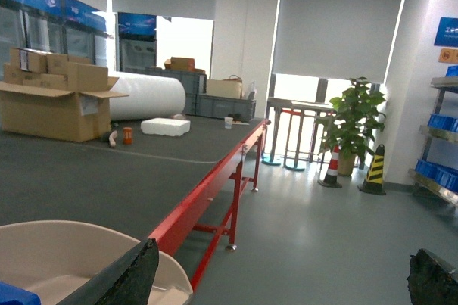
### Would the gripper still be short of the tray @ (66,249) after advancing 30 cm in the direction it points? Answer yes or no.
No

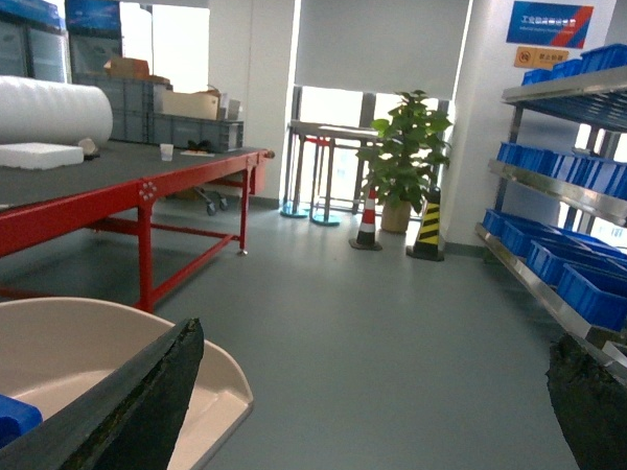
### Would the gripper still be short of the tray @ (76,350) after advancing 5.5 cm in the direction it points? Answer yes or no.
Yes

